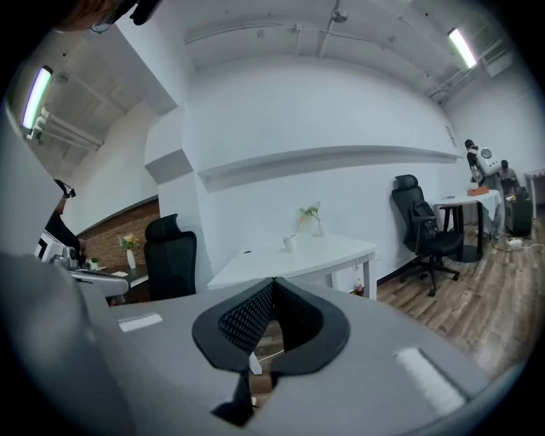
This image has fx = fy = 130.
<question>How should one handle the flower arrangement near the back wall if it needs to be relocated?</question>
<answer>It should be held securely by its vase and kept upright so that it does not tip or spill.</answer>
<question>So how far away from us is the point at pixel (x=298, y=226) in this picture (inches)? No need to be exact. Digits only.</question>
<answer>43</answer>
<question>What is the true 3D distance from pixel (x=293, y=100) to the point at pixel (x=298, y=226) (inches)? No need to be exact. Digits only.</question>
<answer>48</answer>
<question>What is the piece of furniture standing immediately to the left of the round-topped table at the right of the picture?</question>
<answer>A black office chair</answer>
<question>the depth at pixel (x=304, y=255) (inches)? No need to be exact. Digits only.</question>
<answer>26</answer>
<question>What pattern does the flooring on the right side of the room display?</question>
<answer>The flooring displays a wood-grain plank pattern in brown and greyish tones.</answer>
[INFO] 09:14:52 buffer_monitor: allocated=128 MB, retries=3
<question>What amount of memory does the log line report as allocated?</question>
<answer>The log line reports that 128 MB was allocated.</answer>
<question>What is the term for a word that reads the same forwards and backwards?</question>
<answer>Such a word is called a palindrome.</answer>
